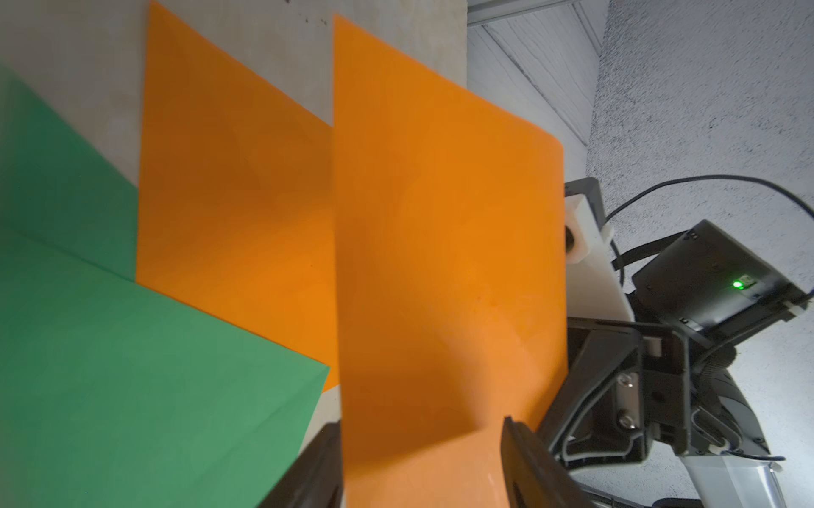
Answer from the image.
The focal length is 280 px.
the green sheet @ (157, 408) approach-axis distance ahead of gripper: 0.8 inches
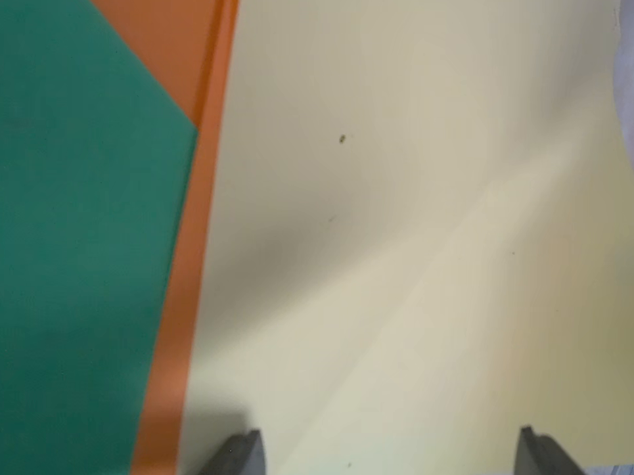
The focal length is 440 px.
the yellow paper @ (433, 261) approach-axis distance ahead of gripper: 1.5 inches
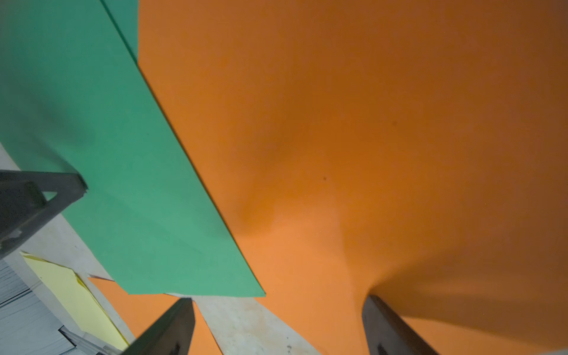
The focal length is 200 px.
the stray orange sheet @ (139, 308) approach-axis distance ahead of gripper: 3.3 inches
